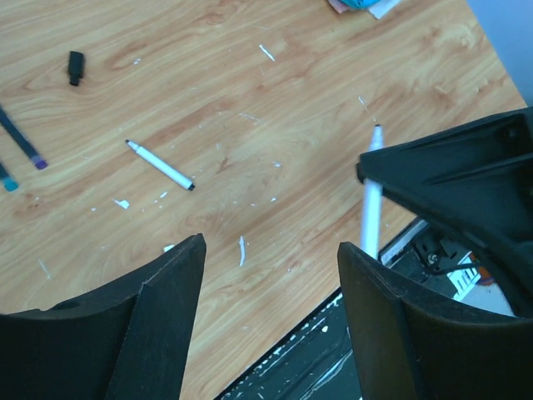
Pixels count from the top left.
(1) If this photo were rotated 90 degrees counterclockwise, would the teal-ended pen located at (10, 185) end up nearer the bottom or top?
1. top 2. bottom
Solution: 2
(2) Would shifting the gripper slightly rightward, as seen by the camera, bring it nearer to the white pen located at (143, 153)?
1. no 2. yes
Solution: 1
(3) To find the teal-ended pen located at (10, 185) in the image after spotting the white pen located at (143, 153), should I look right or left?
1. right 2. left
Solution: 2
